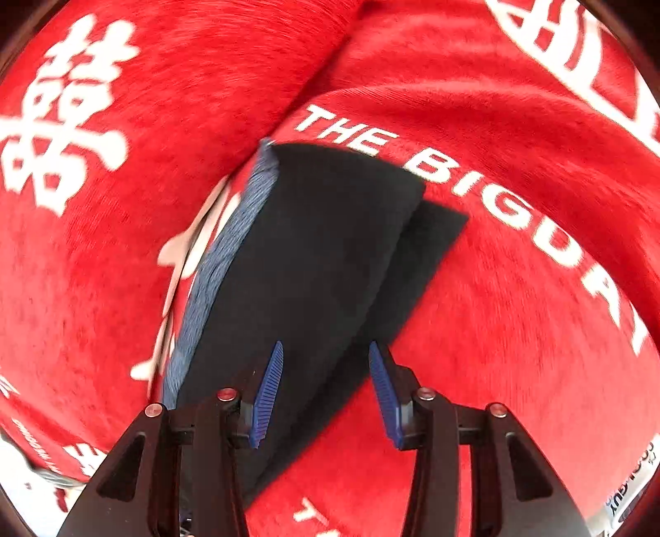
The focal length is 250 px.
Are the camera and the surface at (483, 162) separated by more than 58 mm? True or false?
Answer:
true
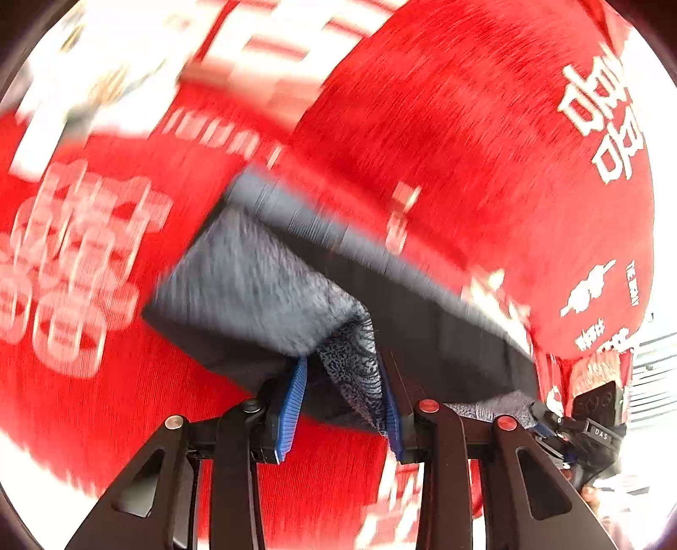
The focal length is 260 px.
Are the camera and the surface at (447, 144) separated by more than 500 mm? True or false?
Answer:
false
